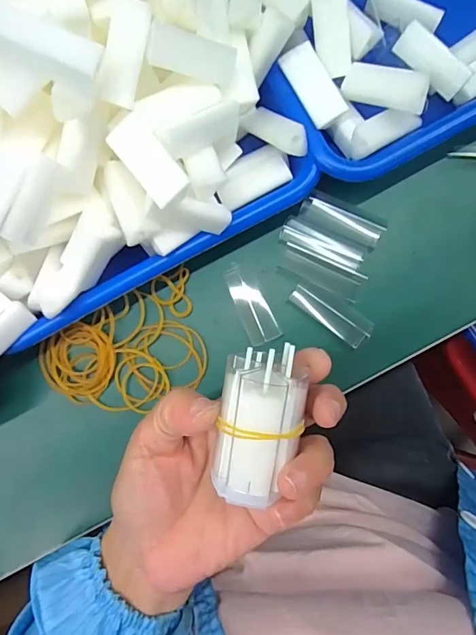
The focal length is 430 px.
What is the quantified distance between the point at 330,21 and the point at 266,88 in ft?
0.160

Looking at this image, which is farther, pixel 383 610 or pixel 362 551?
pixel 362 551

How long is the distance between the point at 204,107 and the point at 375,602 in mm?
277

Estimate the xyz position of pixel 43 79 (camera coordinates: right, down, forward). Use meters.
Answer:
(-0.086, -0.106, 0.190)

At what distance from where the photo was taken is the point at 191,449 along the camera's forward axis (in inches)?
8.75

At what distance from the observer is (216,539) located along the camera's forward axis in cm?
21.7

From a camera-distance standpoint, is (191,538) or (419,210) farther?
(419,210)

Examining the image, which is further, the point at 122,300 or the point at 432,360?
the point at 432,360

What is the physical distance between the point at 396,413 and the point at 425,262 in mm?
219

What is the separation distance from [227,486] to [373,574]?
0.469 ft

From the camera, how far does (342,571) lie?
0.270 m

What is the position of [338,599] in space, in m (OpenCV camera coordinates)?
(0.055, 0.154, 0.234)

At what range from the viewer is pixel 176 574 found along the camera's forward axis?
216mm

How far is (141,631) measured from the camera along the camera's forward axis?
0.749ft

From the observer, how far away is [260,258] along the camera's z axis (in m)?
0.277

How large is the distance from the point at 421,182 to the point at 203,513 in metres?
0.238

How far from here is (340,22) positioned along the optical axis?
24.2cm

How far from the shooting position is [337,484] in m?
0.369

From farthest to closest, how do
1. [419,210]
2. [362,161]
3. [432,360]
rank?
[432,360], [419,210], [362,161]

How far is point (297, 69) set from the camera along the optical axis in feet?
0.798

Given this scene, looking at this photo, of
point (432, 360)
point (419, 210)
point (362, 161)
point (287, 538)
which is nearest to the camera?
point (362, 161)

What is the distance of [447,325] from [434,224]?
0.217 feet

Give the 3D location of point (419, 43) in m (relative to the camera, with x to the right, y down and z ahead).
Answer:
(0.102, -0.155, 0.242)
